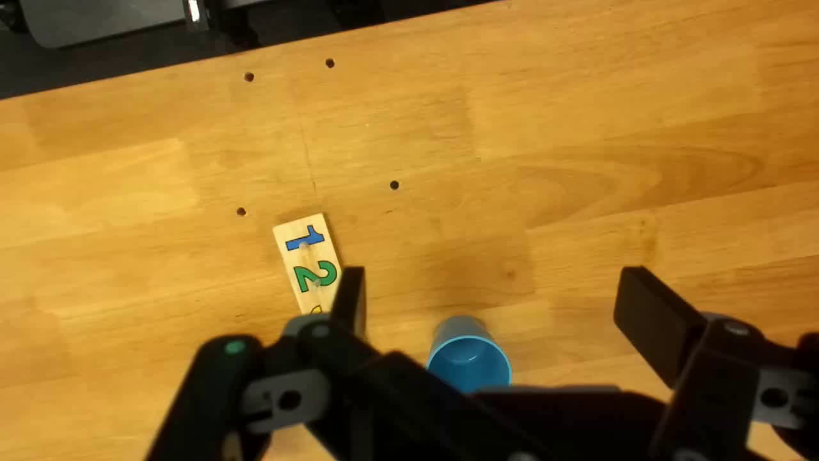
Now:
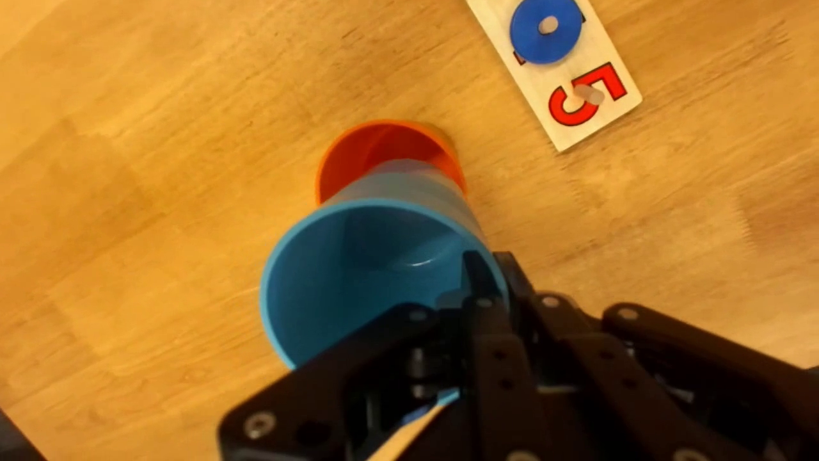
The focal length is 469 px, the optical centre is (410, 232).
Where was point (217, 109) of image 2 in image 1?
[143, 326]
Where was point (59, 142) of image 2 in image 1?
[19, 308]
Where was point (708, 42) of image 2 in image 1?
hidden
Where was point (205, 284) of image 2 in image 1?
[90, 425]
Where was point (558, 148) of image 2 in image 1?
hidden
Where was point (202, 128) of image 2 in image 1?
[129, 333]
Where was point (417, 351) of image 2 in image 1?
on the gripper
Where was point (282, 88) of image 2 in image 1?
[190, 329]
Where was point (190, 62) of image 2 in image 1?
[136, 296]
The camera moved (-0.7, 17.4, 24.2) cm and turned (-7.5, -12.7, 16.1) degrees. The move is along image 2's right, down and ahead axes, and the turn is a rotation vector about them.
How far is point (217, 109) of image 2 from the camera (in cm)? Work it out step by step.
Match in image 1: (143, 326)
Lens distortion: small
With the camera's turn undone = (143, 326) rotated by (7.5, 12.7, -16.1) degrees = (294, 308)
Shift in y = 308 - 109 = 199 px
Pixels from centre = 308 - 232 = 76 px
Depth = (focal length * move down - pixels from centre * move ahead) / shift = (469 * 17.4 - 76 * 24.2) / 199 = (8160.6 - 1839.2) / 199 = 6321.4 / 199 = 31.8 cm
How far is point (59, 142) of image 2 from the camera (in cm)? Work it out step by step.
Match in image 1: (19, 308)
Lens distortion: small
With the camera's turn undone = (19, 308) rotated by (7.5, 12.7, -16.1) degrees = (197, 317)
Shift in y = 317 - 142 = 175 px
Pixels from centre = 317 - 232 = 85 px
Depth = (focal length * move down - pixels from centre * move ahead) / shift = (469 * 17.4 - 85 * 24.2) / 175 = (8160.6 - 2057) / 175 = 6103.6 / 175 = 34.9 cm
